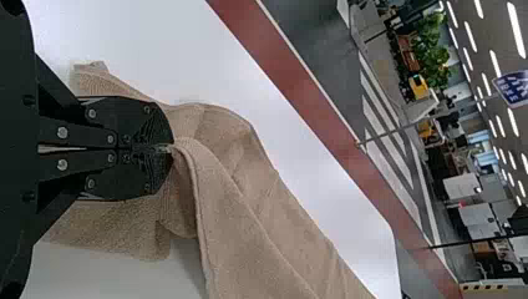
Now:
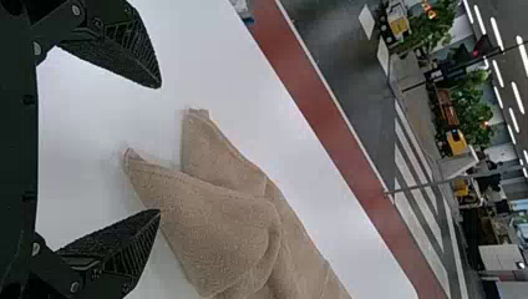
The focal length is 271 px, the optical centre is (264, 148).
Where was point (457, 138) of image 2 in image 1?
[419, 83]
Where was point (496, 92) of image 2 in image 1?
[451, 34]
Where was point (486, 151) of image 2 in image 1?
[445, 92]
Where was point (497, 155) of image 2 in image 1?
[455, 94]
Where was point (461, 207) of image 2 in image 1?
[426, 147]
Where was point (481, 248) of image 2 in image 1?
[445, 181]
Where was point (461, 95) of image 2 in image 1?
[420, 40]
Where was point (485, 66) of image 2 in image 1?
[440, 8]
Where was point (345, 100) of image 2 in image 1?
[310, 58]
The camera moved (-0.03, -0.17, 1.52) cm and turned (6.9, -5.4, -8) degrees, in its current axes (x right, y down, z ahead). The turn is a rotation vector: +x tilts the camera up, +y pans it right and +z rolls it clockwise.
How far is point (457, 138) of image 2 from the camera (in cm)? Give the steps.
Match in image 1: (419, 83)
Lens distortion: small
With the camera's turn undone = (419, 83) rotated by (-6.9, 5.4, 8) degrees = (458, 138)
Shift in x = 458 - 457 = 1 px, too small to triangulate
Depth by eye ≈ 743.4 cm
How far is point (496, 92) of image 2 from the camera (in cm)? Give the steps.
Match in image 1: (451, 34)
Lens distortion: small
With the camera's turn undone = (451, 34) rotated by (-6.9, 5.4, 8) degrees = (496, 93)
Shift in y = 93 - 92 = 1 px, too small to triangulate
Depth by eye ≈ 807.4 cm
